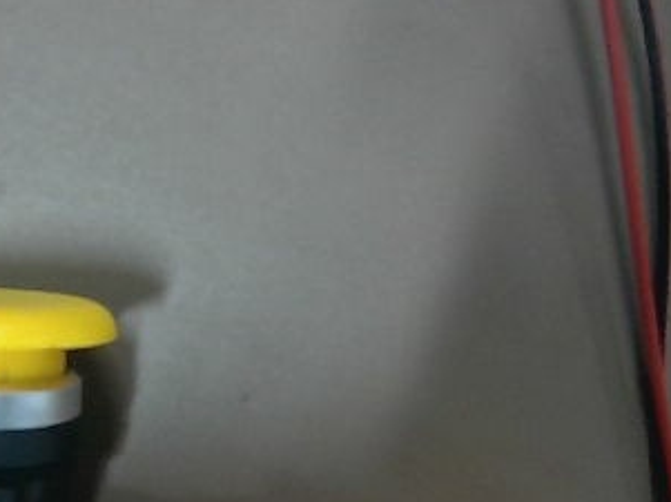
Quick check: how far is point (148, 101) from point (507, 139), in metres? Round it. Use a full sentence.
A string stretched from point (148, 101) to point (507, 139) would measure 0.06 meters.
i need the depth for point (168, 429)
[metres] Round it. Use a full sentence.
The distance from the camera to point (168, 429) is 0.18 meters.
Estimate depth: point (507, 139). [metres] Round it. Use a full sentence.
Judging by eye, point (507, 139) is 0.18 meters from the camera.
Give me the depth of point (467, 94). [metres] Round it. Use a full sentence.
Point (467, 94) sits 0.18 meters from the camera.
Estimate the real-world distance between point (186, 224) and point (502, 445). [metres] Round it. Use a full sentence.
The estimated distance from point (502, 445) to point (186, 224) is 0.07 meters.
